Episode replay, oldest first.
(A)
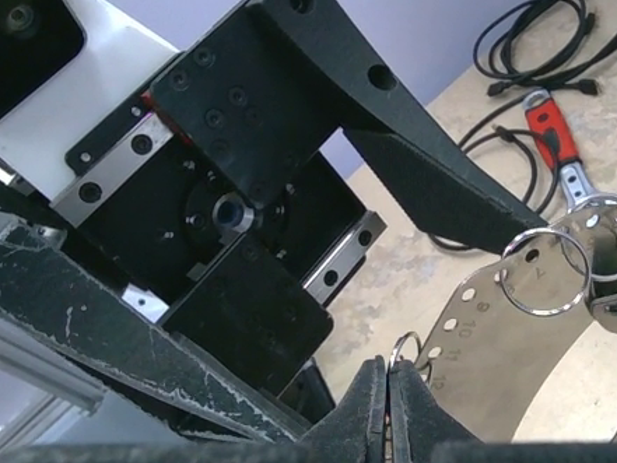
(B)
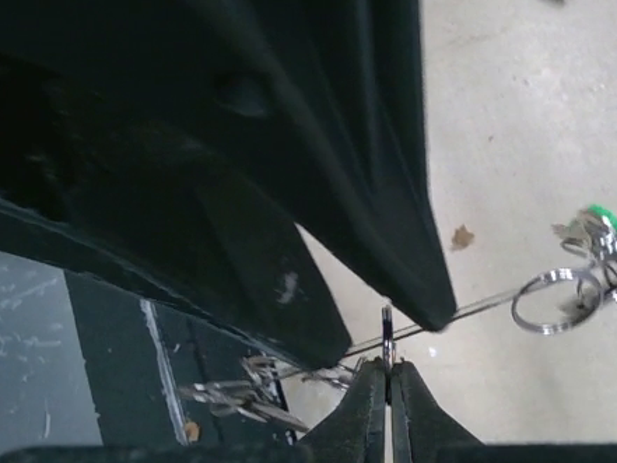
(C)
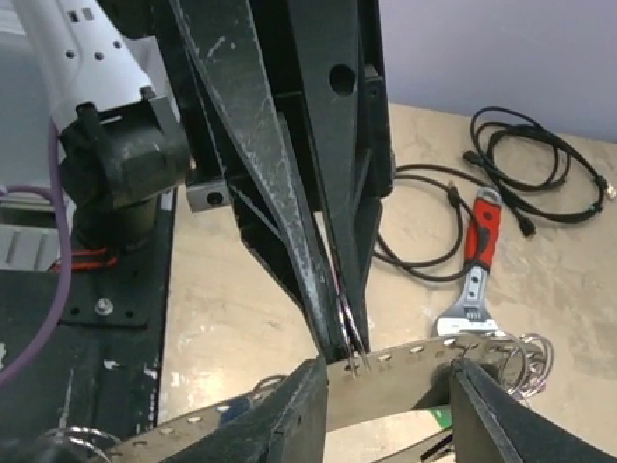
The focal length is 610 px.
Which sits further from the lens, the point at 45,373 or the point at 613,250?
That would be the point at 613,250.
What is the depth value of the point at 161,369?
The point at 161,369 sits about 51.1 cm away.
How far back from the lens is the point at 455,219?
The camera is 69.2 cm from the point at 455,219.
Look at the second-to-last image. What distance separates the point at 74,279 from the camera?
I'd say 41.6 cm.
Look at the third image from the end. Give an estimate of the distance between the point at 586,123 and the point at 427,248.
20.4 cm or so.
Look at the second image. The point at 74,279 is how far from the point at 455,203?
Somewhere around 25.1 cm.
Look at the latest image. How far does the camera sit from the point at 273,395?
The camera is 11.1 cm from the point at 273,395.
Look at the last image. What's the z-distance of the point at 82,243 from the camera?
Depth: 54.9 cm.
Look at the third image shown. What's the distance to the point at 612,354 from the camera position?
About 62.1 cm.
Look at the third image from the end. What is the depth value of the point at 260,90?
I'd say 19.0 cm.
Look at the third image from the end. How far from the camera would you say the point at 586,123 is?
The point at 586,123 sits about 57.5 cm away.
